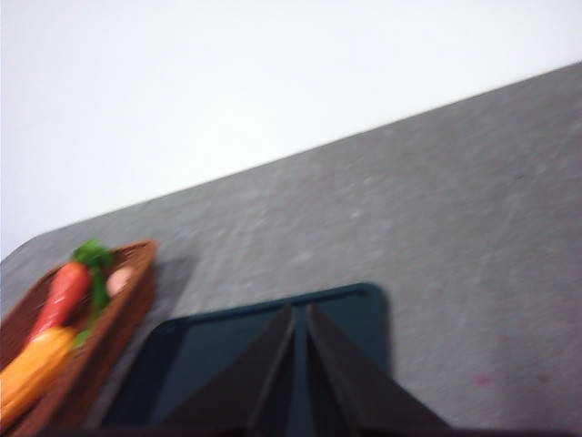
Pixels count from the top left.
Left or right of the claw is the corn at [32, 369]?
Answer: Confirmed: left.
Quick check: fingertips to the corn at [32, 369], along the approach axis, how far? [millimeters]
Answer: Looks like 221 mm.
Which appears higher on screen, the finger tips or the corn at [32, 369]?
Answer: In the 2D image, the finger tips appear higher than the corn at [32, 369].
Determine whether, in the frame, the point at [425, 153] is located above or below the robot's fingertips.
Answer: In the frame, the point at [425, 153] is above the robot's fingertips.
